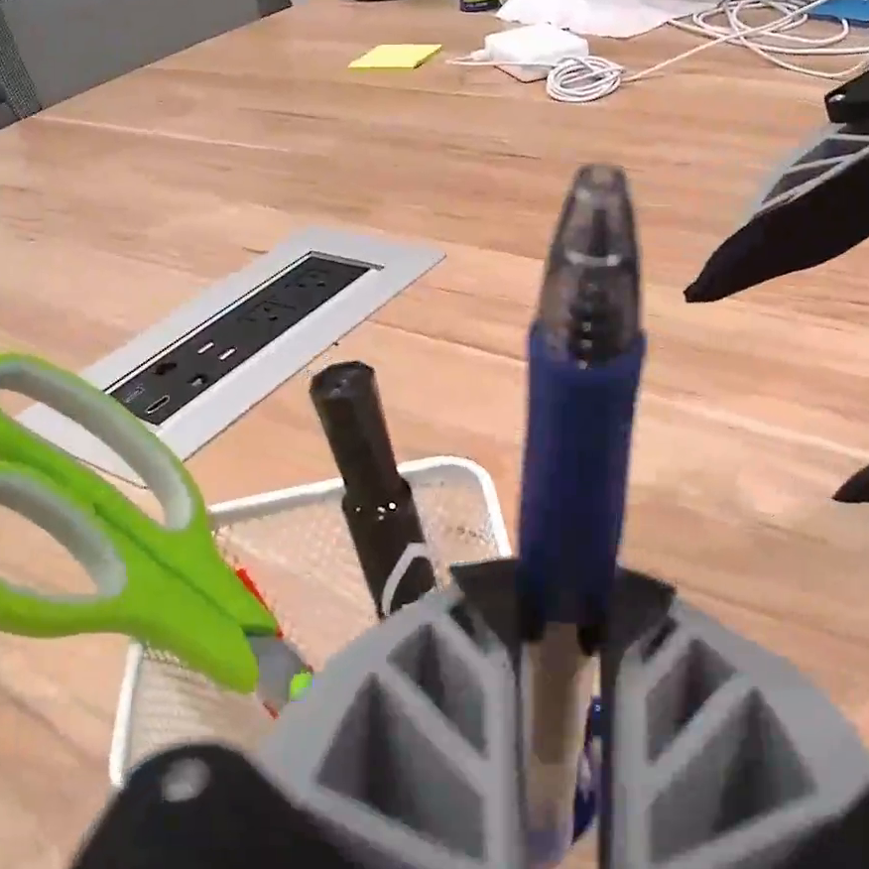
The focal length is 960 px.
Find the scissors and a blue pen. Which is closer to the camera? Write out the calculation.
Scissors: pixel (166, 587), depth ≈ 22.8 cm
Blue pen: pixel (589, 334), depth ≈ 8.3 cm
Comparison: 8.3 < 22.8
Closer: blue pen
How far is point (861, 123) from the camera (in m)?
0.267
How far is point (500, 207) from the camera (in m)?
0.678
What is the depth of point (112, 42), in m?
1.104
